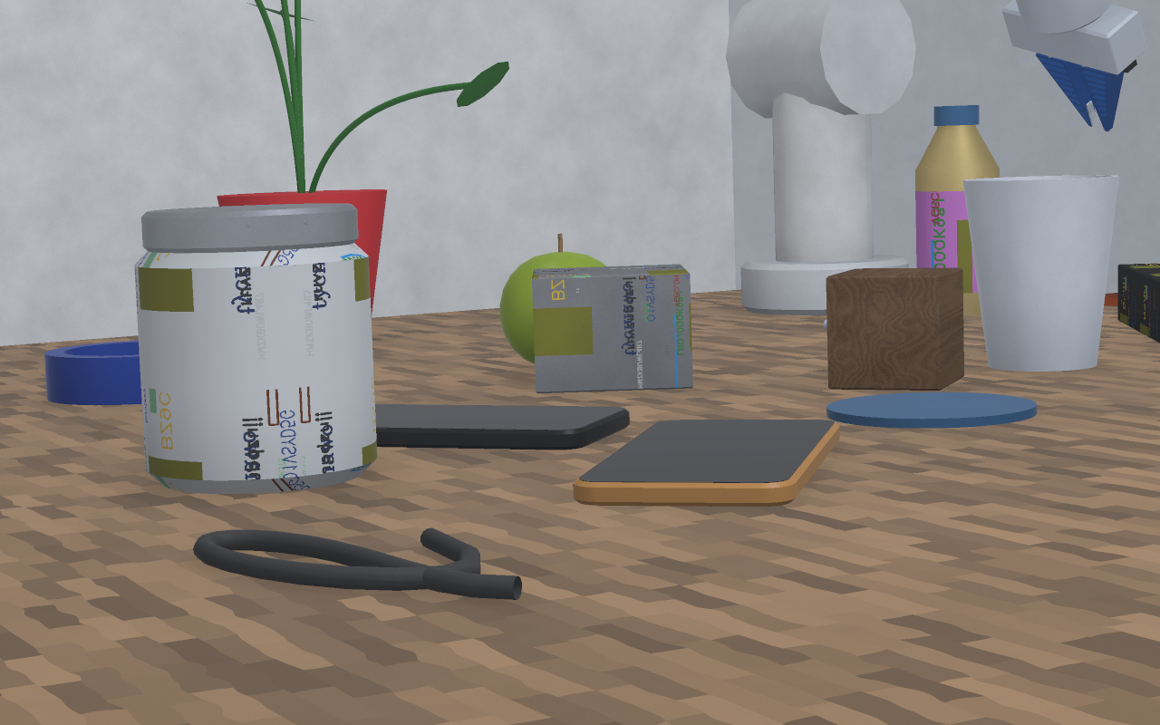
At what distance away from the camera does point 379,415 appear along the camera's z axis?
923 millimetres

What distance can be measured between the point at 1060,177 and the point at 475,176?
2.292 ft

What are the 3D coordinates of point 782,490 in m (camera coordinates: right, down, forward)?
(0.068, 0.043, 0.712)

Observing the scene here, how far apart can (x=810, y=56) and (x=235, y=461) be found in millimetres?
758

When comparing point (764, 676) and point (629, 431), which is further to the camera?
point (629, 431)

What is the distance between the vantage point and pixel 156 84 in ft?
5.227

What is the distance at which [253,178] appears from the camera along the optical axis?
163.7 cm

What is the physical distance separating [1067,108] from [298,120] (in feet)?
11.997

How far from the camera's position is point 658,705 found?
468 millimetres

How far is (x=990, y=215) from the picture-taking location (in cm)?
107.2

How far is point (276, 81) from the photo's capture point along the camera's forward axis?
5.382ft

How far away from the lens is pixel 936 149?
1.411 m

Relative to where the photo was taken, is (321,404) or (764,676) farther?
(321,404)

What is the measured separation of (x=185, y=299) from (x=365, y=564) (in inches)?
7.26

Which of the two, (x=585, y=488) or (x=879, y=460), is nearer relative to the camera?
(x=585, y=488)

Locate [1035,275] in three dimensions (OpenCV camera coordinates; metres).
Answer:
(0.229, -0.044, 1.065)

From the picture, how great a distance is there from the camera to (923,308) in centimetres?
100.8
